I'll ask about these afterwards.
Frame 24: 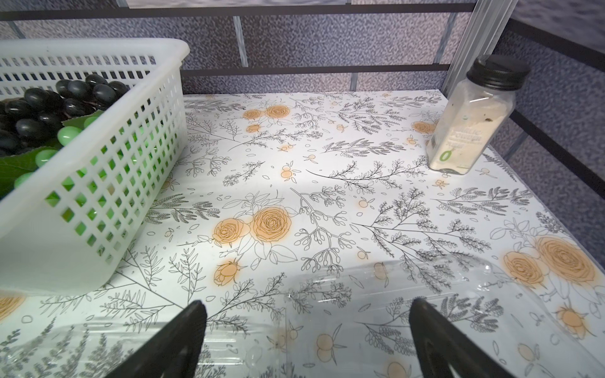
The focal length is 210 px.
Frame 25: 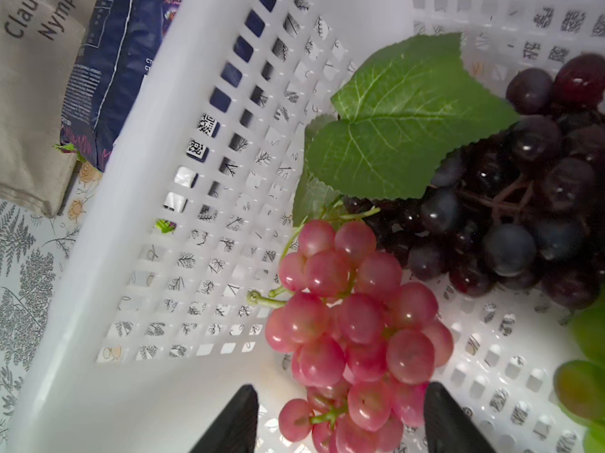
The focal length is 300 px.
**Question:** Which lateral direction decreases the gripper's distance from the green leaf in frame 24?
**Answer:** left

